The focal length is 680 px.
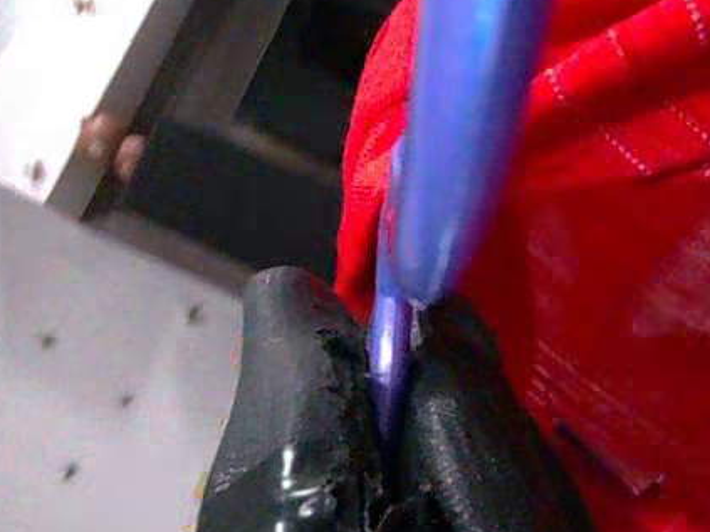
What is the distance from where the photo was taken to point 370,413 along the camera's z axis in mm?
69

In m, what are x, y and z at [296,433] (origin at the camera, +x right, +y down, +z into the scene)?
(-0.005, 0.015, 0.061)

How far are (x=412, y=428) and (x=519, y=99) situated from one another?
0.033 metres

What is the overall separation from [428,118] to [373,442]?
0.031 m

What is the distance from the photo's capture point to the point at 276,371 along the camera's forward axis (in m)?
0.070

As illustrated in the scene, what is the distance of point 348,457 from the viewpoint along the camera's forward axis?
0.061 m

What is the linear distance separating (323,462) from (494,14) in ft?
0.131

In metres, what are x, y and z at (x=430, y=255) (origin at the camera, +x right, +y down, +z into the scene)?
(0.007, -0.001, 0.062)

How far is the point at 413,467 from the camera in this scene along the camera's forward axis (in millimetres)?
65

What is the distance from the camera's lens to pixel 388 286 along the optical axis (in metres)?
0.076

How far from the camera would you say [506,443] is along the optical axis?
65 millimetres

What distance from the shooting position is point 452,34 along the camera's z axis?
0.183 ft

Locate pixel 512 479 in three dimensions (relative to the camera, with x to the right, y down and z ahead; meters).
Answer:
(0.014, 0.019, 0.062)

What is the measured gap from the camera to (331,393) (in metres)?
0.066

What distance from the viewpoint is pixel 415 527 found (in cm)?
6.2

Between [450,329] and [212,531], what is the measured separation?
3.3 cm
